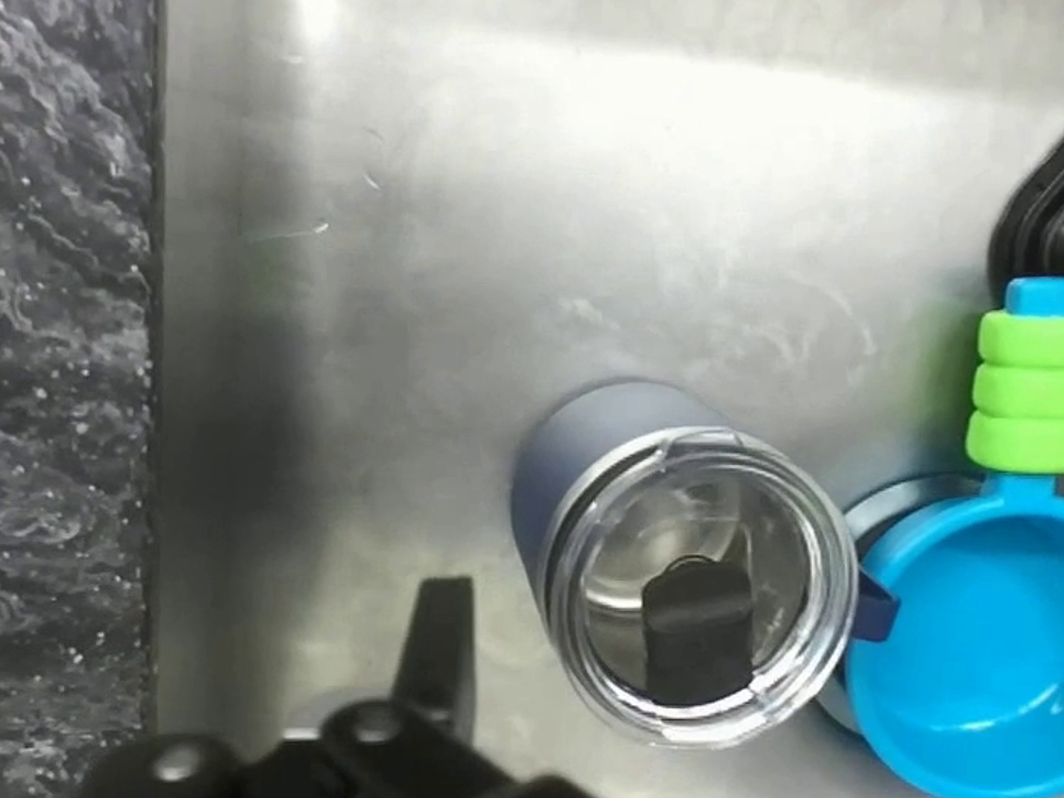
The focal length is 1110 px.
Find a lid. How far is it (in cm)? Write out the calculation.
Pixel: (703, 582)
Edge pixels: (575, 686), (826, 497)
Apparent size = √((826 - 575)² + (686 - 497)²) = 314 px
Actual size ≈ 8.8 cm
Depth = focal length × actual size / apparent size = 1110 × 8.8 / 314 = 31.1 cm
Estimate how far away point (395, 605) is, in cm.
41.1
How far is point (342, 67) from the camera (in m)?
0.36
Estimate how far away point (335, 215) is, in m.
0.37
